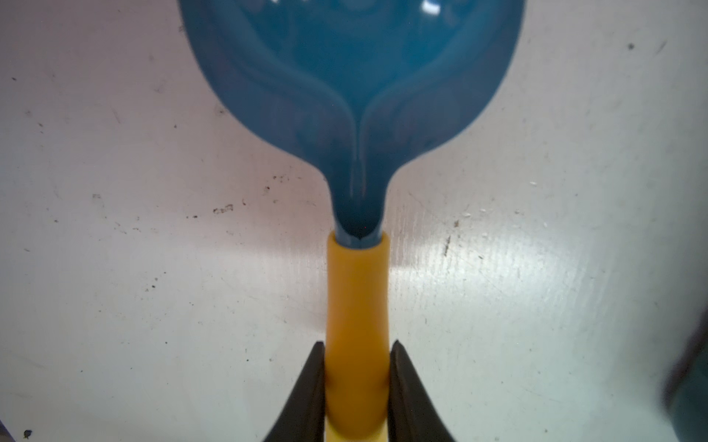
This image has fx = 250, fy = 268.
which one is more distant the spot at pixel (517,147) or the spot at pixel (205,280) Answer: spot at pixel (205,280)
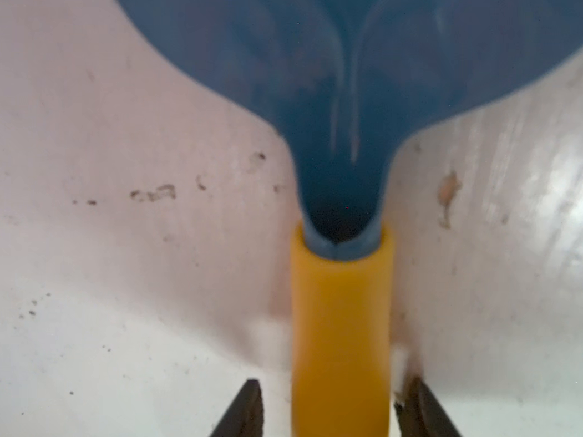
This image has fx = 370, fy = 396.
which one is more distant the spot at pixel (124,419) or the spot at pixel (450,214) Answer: spot at pixel (124,419)
